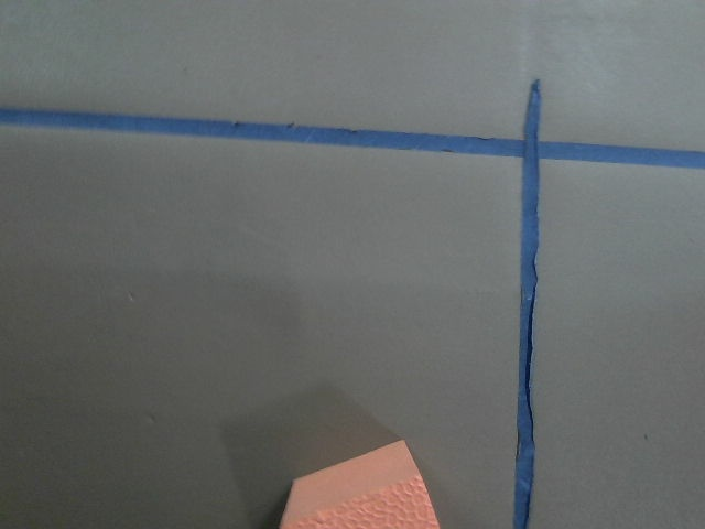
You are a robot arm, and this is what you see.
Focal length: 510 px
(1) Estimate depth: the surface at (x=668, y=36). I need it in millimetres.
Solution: The depth is 295 mm.
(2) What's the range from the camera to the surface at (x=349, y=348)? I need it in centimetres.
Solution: 26.9 cm from the camera.
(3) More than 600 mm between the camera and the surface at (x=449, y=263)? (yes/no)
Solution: no
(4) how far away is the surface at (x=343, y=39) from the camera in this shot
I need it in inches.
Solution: About 11.4 in.
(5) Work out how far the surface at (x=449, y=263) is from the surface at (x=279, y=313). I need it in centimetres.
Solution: I get 9.5 cm.
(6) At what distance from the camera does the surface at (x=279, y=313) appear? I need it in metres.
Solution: Close to 0.270 m.
